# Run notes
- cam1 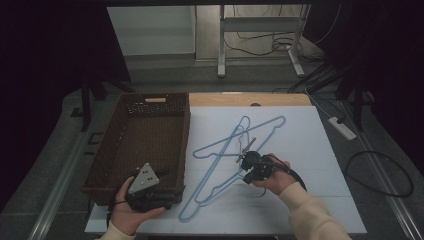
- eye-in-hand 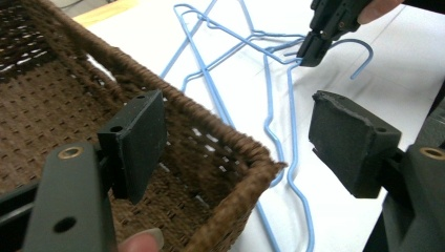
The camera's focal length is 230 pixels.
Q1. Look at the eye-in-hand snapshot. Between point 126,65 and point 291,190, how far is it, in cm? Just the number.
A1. 18.0

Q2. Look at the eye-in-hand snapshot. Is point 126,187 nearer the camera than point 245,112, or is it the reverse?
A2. point 126,187

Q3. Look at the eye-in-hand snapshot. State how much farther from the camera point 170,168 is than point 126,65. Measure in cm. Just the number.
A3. 6.9

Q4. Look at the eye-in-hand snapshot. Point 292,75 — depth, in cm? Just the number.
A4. 32.3

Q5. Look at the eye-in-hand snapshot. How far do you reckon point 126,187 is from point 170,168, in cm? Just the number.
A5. 15.2

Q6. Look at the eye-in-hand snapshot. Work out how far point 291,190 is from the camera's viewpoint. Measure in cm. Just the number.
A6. 21.9

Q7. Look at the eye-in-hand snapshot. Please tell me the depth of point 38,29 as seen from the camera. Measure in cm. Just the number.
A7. 31.2

